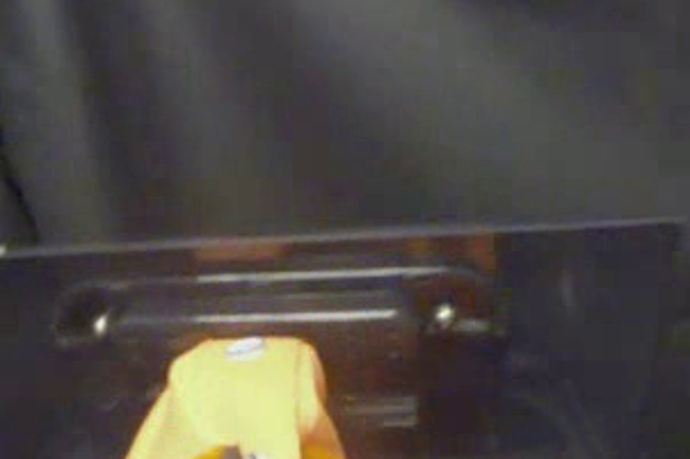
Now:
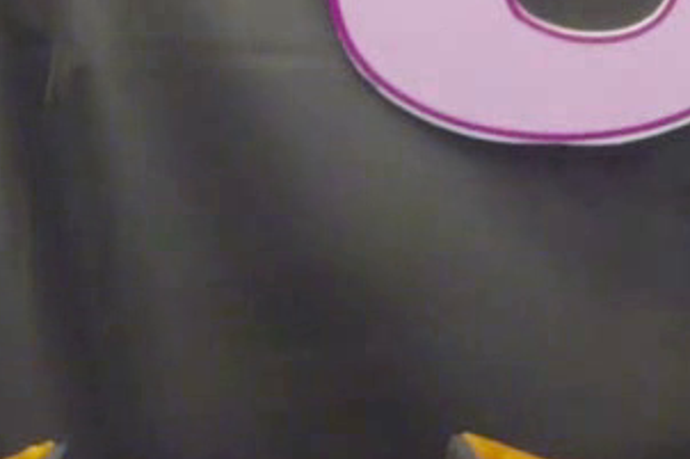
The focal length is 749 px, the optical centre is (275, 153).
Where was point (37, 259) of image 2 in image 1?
[97, 101]
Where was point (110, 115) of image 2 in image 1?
out of view
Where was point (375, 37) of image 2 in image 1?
out of view
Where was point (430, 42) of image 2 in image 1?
out of view
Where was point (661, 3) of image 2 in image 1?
out of view
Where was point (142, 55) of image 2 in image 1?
out of view
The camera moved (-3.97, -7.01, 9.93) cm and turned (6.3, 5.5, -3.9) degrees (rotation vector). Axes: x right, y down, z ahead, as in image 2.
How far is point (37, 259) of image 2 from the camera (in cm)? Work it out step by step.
Same point in image 1: (97, 101)
Lens distortion: too large to triangulate
Depth by eye ≈ 44.1 cm
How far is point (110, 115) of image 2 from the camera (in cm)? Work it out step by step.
Same point in image 1: out of view, so can't triangulate
Depth by eye ≈ 43.5 cm
